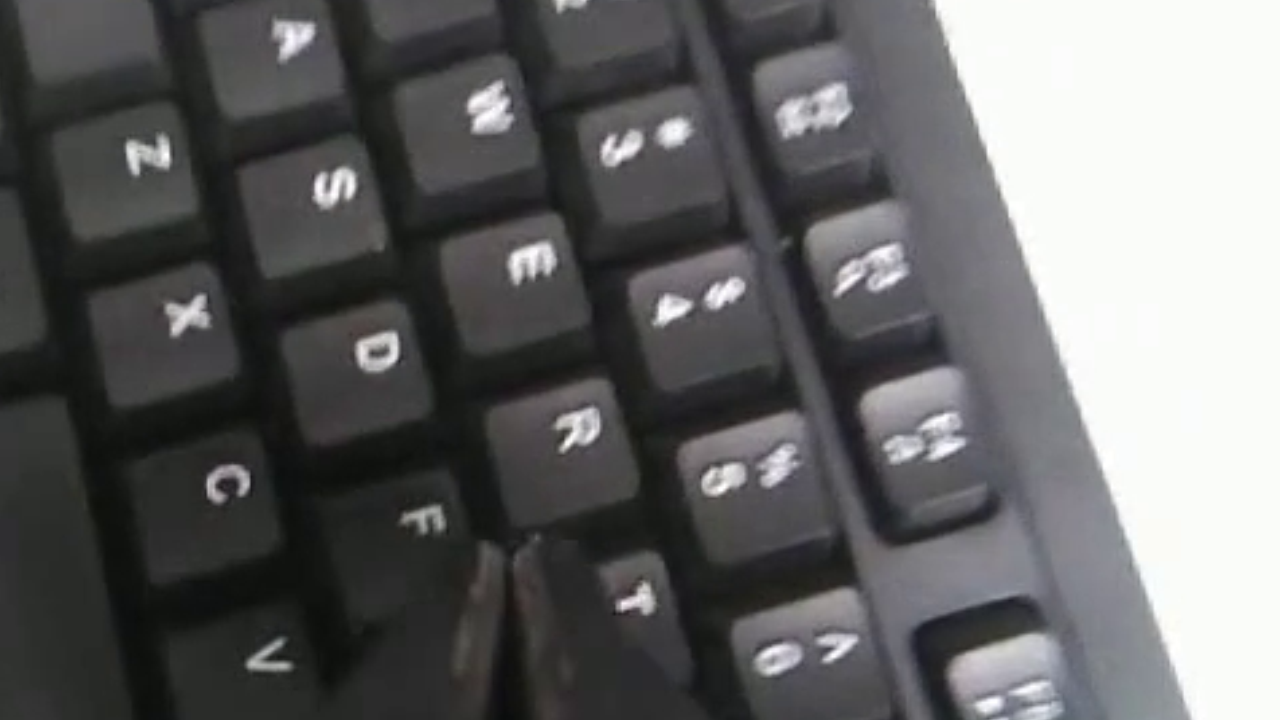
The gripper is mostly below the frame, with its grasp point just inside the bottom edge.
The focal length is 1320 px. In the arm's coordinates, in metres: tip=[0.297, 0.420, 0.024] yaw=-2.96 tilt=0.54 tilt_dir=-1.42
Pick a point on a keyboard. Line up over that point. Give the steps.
Keyboard: at (291, 167)
Spot straight below the gripper: (498, 688)
Gap right in the image ≈ -0.023 m
Gap up in the image ≈ 0.056 m
Image right, in the arm's axes = (cos(yaw), sin(yaw)) = (cos(-2.96), sin(-2.96)) = (-0.984, -0.181)
Image up, in the arm's axes = (-sin(yaw), cos(yaw)) = (0.181, -0.984)
Move = gap right * image right + gap up * image up = -0.023 * (-0.984, -0.181) + 0.056 * (0.181, -0.984) = (0.033, -0.051) m
Goal = tip + move = (0.297, 0.420) + (0.033, -0.051) = (0.330, 0.369) m
Distance to move = sqrt(0.033^2 + (-0.051)^2) = 0.061 m
Lined up before the move (within 0.02 m)? 0.061 >= 0.02, so no
